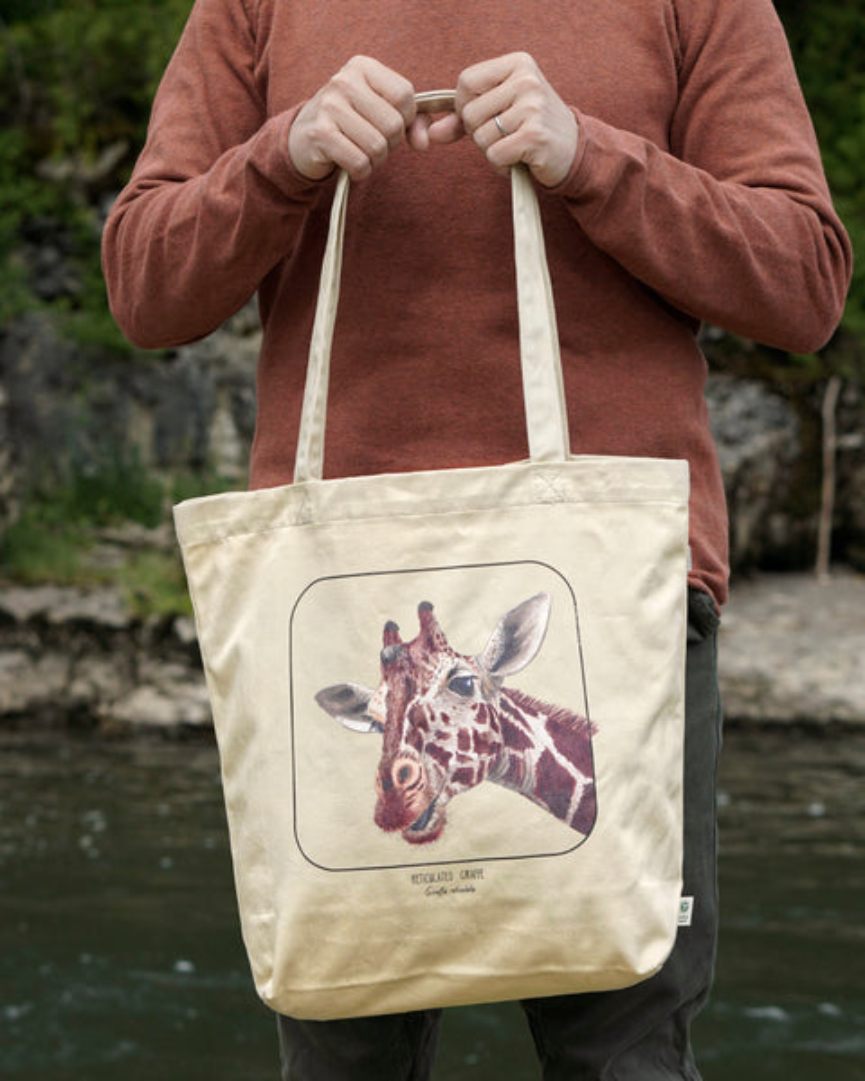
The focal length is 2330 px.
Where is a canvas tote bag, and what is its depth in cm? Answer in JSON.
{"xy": [449, 708], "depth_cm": 170.5}
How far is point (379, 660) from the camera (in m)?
1.727
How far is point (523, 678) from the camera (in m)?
1.710
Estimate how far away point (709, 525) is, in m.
1.937
